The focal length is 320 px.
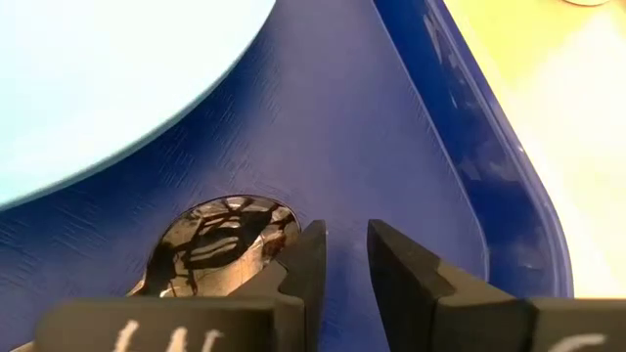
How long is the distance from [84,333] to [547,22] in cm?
26.6

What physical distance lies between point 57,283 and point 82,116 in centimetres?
5.8

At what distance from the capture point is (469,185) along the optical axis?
142 mm

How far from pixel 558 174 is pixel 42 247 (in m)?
0.224

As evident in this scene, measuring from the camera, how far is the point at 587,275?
5.66 inches

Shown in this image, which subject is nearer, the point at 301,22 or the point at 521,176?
the point at 521,176

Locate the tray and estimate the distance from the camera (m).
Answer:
[411, 147], 0.146 m

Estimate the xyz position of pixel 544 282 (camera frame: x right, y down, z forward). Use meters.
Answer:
(0.086, 0.039, 0.117)

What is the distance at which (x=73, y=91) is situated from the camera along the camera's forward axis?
0.117 m

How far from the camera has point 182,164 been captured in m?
0.122

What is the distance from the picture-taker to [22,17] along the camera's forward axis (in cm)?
12.4

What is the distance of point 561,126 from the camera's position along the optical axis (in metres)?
0.171

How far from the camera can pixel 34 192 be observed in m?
0.078

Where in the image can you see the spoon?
(220, 240)

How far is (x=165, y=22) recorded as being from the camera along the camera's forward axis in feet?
0.439

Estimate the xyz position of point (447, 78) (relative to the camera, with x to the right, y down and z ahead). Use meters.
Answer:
(0.061, -0.046, 0.144)

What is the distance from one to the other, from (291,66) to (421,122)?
67 millimetres

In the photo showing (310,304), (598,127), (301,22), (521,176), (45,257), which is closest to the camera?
(310,304)

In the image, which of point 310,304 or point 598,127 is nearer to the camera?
point 310,304
